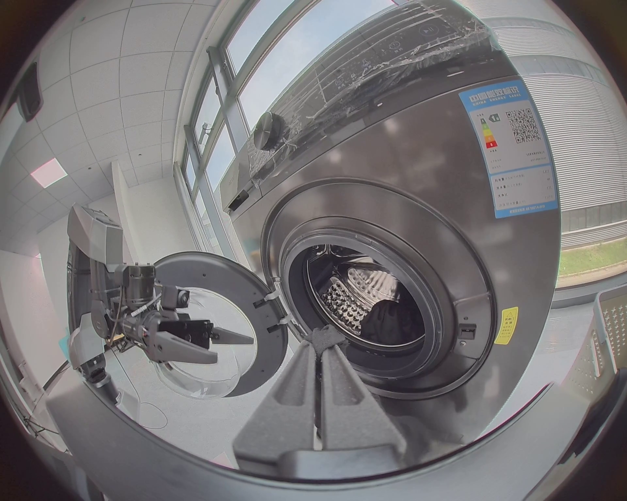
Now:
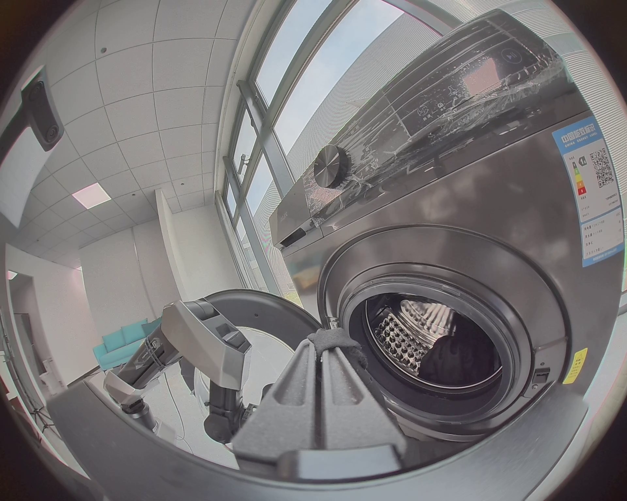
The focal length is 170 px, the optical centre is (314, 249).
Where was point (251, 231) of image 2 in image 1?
[211, 205]
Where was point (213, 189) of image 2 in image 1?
[172, 160]
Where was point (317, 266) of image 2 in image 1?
[260, 227]
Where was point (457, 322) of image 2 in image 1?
[399, 290]
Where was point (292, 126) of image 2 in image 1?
[257, 96]
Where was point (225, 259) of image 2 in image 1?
[184, 235]
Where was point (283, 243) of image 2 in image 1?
[231, 206]
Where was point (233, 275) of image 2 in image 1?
hidden
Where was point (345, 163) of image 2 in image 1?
[278, 128]
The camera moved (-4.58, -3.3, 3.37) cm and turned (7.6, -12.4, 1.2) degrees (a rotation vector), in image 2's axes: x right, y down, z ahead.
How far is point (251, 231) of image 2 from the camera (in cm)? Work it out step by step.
Match in image 1: (211, 205)
Lens distortion: too large to triangulate
Depth ≈ 270.8 cm
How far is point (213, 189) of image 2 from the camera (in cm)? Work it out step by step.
Match in image 1: (172, 160)
Lens distortion: too large to triangulate
Depth ≈ 347.2 cm
